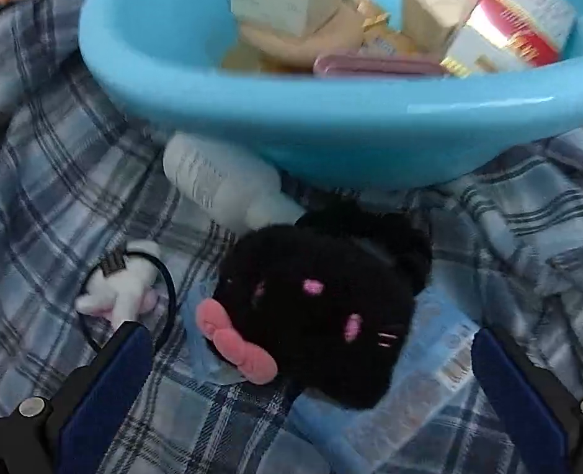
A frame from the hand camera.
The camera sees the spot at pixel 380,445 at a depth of 12.0 cm.
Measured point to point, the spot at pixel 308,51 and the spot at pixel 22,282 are 22.5 cm apart.
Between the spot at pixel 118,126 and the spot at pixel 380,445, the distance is 24.1 cm.
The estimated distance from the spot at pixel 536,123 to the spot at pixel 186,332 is 16.1 cm.
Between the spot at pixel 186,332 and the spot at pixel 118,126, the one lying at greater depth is the spot at pixel 118,126.
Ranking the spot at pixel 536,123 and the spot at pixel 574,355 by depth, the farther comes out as the spot at pixel 574,355.
